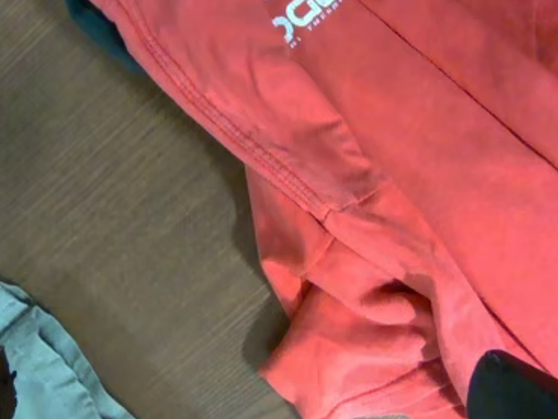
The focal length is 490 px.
does point (247,86) sit further than 100 mm away from the lens
A) No B) Yes
B
Estimate how far from the lens point (451,188) is.
A) 366 mm B) 257 mm
B
How far away from the viewer does point (428,418) sit?
A) 288 mm B) 1344 mm C) 2905 mm D) 622 mm
A
Estimate the camera's range to point (533,31).
A) 433 mm B) 715 mm C) 262 mm
C
How far does point (67,345) lie from the point of view of this shot?
A) 594 mm B) 147 mm C) 295 mm
C
what is distance between point (67,345) and point (428,418)
A) 217 mm B) 29 mm C) 57 mm D) 112 mm
A
Compute the depth of point (3,61) in camera coordinates.
A) 137 mm B) 291 mm
B
Checking: how far is point (534,195) from point (247,86)?
A) 84 mm B) 535 mm C) 288 mm D) 155 mm
D
